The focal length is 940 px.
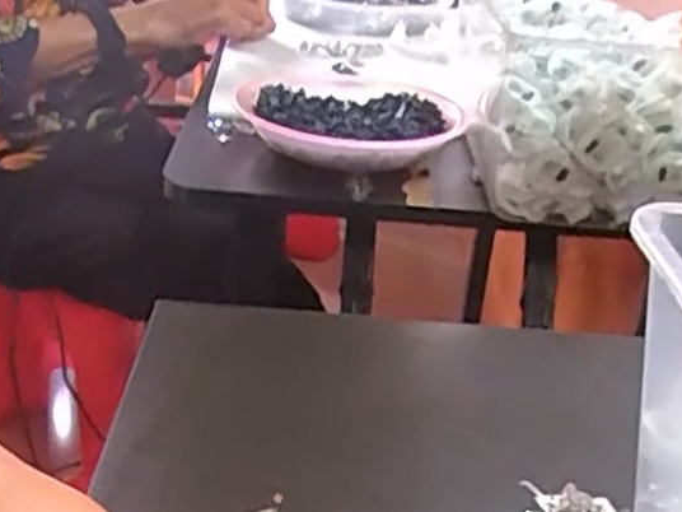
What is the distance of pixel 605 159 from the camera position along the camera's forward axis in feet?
2.179

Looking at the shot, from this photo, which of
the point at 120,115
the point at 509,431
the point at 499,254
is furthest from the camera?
the point at 499,254

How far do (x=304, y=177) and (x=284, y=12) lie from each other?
426 mm

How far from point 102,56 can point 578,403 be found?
1.991 ft

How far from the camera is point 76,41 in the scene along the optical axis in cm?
91.3

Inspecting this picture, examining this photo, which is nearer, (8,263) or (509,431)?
(509,431)

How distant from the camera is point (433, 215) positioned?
0.722 m

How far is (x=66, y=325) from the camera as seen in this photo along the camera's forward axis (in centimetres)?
102.1

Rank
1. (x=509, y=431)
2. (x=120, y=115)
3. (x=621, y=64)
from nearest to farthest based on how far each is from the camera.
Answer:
(x=509, y=431) → (x=621, y=64) → (x=120, y=115)

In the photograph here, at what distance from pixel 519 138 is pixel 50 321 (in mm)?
593

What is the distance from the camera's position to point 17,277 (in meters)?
1.033

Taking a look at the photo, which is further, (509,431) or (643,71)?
(643,71)

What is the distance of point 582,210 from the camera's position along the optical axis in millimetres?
687

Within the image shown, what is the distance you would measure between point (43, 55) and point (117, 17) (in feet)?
0.312

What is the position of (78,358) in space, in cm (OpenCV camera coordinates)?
(-28.4, 11.1, 102.2)

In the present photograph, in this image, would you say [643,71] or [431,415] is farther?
[643,71]

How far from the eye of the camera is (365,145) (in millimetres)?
697

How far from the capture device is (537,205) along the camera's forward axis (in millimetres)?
684

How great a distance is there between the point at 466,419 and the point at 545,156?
0.809 feet

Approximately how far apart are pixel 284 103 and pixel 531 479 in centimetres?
43.6

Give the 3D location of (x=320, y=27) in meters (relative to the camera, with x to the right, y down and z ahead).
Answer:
(-0.023, -0.254, 1.051)

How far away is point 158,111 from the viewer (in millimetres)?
1244

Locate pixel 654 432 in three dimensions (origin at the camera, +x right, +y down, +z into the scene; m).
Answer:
(0.124, 0.070, 0.375)
